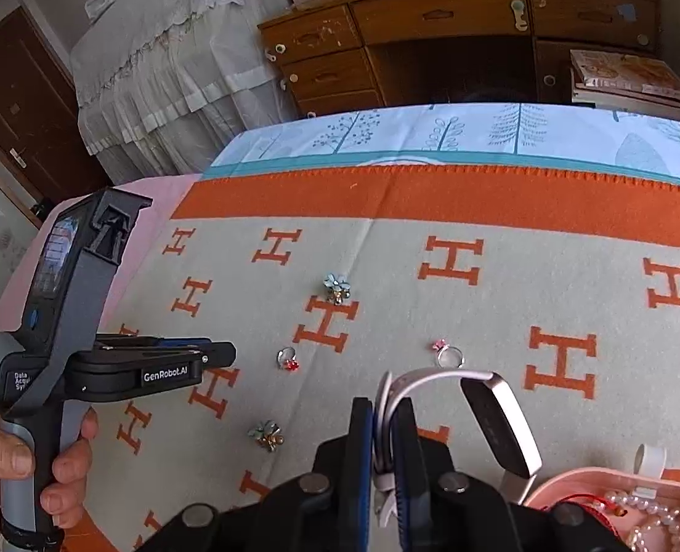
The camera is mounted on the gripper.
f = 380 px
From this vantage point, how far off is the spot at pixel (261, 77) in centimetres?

124.4 centimeters.

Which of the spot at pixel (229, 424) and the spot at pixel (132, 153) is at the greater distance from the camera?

The spot at pixel (132, 153).

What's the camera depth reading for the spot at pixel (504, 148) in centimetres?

34.0 centimeters.

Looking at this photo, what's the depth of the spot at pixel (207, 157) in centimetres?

155.2 centimeters.

